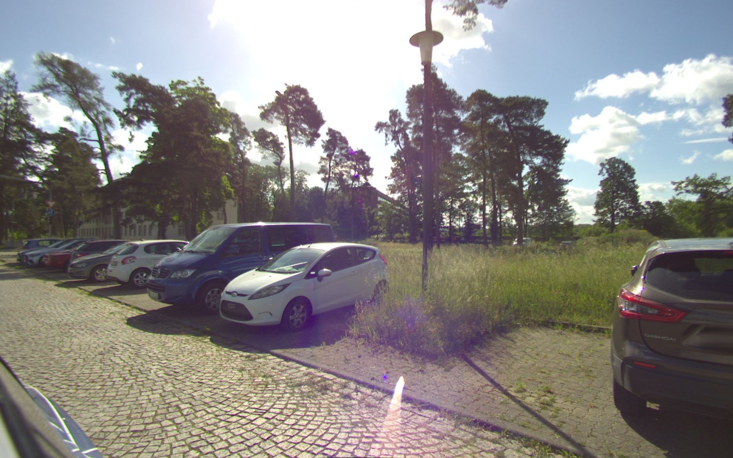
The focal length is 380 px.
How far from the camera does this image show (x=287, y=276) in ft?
22.3

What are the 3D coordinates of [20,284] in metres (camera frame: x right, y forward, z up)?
(-12.16, 13.63, -1.98)

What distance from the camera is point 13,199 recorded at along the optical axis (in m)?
57.5

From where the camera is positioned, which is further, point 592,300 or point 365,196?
point 365,196

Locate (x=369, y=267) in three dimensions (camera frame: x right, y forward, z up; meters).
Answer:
(0.18, 8.16, -0.83)

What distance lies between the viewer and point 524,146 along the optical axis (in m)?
49.5

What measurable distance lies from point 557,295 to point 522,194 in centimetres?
4226

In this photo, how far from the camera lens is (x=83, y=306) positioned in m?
9.07

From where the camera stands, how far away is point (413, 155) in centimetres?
4950

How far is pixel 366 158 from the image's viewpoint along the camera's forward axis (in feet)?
228

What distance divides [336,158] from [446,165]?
34.1 meters

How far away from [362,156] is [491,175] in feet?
81.3

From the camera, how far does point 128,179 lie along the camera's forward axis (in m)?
30.3

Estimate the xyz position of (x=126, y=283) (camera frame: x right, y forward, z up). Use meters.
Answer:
(-7.15, 11.64, -1.66)

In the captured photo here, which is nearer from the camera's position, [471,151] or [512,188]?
[471,151]

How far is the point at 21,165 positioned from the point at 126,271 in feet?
191

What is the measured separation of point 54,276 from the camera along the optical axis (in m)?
16.9

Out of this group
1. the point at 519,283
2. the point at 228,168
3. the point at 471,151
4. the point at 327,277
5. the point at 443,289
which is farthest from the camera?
the point at 471,151

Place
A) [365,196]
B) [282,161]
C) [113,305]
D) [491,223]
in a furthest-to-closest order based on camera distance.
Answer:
1. [365,196]
2. [282,161]
3. [491,223]
4. [113,305]

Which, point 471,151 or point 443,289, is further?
point 471,151

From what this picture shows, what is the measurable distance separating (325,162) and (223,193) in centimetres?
2996

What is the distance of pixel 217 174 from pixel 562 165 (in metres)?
38.6

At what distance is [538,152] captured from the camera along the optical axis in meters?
46.8
